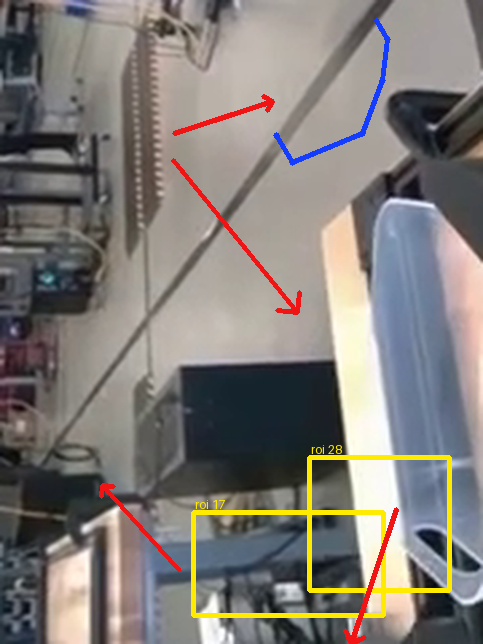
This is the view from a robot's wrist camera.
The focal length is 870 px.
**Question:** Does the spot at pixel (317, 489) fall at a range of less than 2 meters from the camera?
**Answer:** no

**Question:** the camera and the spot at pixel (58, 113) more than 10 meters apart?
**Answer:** no

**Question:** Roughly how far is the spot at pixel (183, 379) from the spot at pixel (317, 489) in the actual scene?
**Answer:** about 0.63 meters

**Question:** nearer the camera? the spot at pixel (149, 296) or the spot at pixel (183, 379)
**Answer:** the spot at pixel (183, 379)

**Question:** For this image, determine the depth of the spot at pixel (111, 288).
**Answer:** about 5.72 meters

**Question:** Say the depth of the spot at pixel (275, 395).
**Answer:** about 2.50 meters

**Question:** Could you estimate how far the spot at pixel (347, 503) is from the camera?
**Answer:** about 2.59 meters

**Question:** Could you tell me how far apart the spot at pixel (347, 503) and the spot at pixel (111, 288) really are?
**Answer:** about 3.40 meters

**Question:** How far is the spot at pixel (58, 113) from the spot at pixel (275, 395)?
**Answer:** about 3.90 meters

